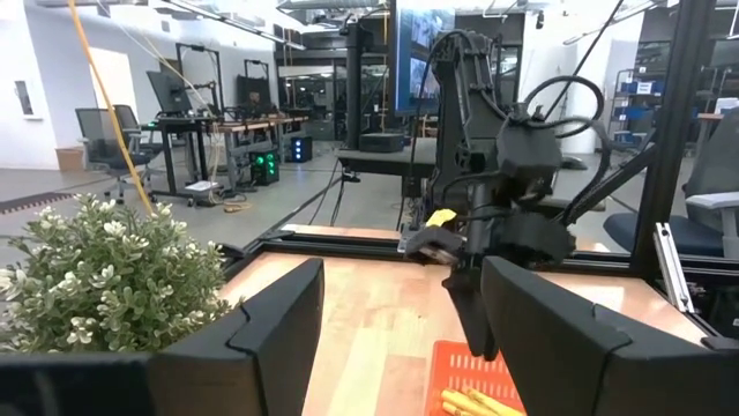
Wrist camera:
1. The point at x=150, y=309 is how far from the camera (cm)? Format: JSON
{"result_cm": 27.5}
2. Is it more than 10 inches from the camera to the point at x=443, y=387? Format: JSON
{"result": true}
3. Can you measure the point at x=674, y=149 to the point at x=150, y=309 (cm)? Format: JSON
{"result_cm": 75.4}
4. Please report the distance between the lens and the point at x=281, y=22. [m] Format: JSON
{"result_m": 5.394}
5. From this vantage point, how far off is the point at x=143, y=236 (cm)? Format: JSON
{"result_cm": 29.4}
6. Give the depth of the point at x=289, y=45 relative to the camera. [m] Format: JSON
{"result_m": 5.415}
